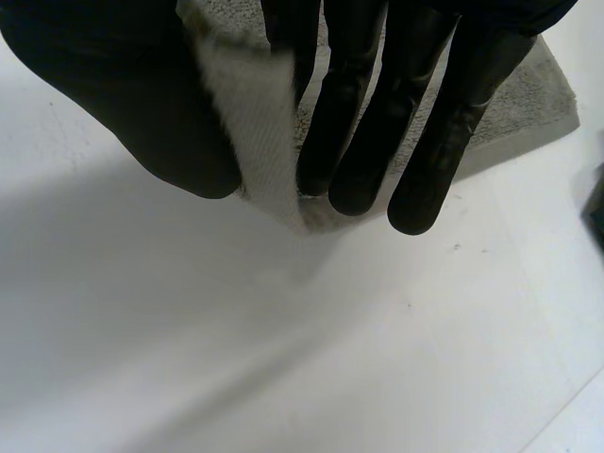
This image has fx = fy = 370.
1. The point at column 26, row 209 is how far from the camera?
~14.7 centimetres
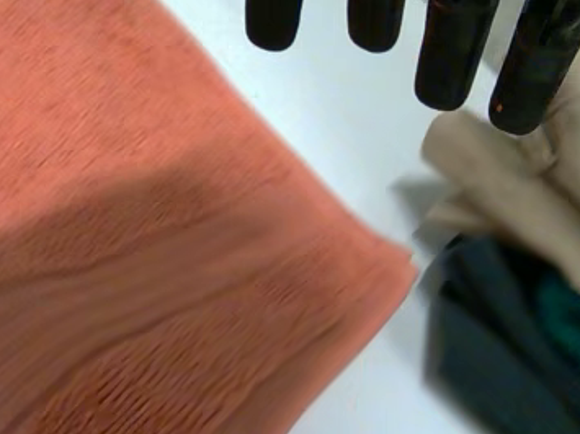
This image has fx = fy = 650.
2. The point at column 366, row 217 is how far from the camera?
~31.8 centimetres
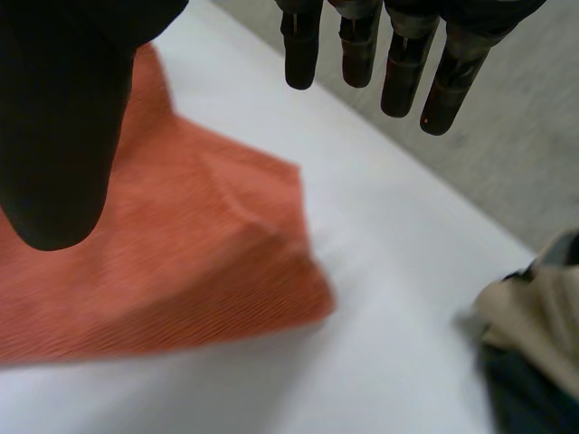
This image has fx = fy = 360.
3. The point at column 393, row 261 is how far from the camera?
~36.4 centimetres
